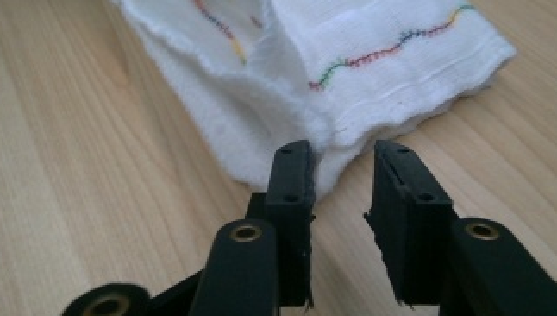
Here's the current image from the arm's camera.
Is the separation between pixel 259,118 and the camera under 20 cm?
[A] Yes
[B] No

A

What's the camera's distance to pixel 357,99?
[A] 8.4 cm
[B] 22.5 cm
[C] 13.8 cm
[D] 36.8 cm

C

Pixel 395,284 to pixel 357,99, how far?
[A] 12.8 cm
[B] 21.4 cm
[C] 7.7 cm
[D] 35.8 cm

C

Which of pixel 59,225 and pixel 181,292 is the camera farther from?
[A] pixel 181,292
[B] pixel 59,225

B

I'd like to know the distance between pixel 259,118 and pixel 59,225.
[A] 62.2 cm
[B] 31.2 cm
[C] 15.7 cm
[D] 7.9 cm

D

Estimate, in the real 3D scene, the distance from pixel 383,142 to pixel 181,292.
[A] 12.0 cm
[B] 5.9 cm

B

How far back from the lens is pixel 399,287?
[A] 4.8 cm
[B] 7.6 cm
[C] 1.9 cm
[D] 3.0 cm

B

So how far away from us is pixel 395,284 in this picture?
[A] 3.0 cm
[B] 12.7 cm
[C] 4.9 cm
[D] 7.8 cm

D

